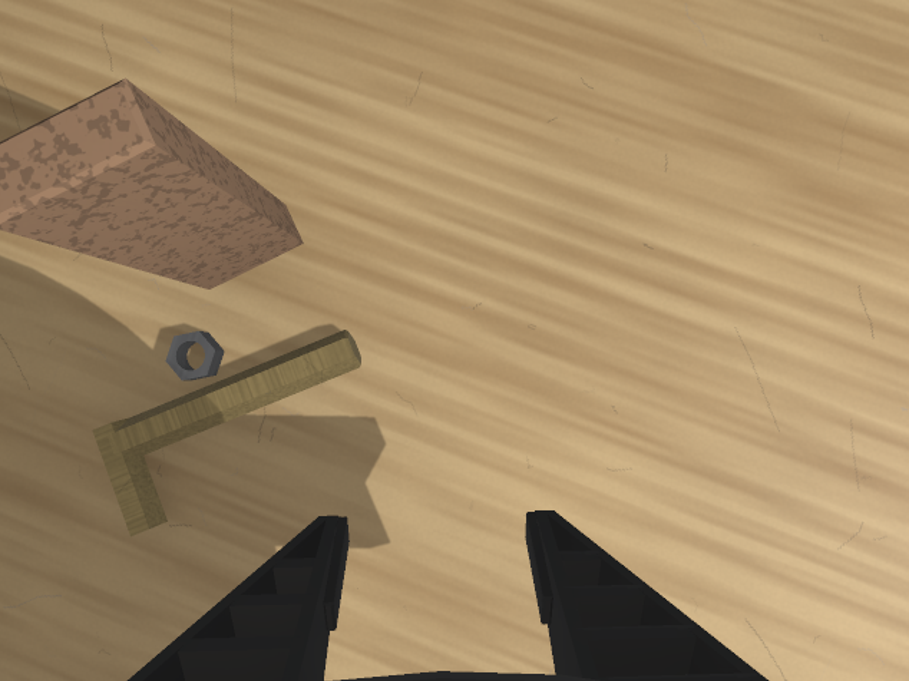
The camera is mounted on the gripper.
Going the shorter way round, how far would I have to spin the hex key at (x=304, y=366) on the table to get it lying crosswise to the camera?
22 deg
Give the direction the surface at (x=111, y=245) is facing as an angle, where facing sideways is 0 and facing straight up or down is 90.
0 deg
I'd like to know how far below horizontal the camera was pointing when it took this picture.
85 deg
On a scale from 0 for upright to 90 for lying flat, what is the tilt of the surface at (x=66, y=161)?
90 deg
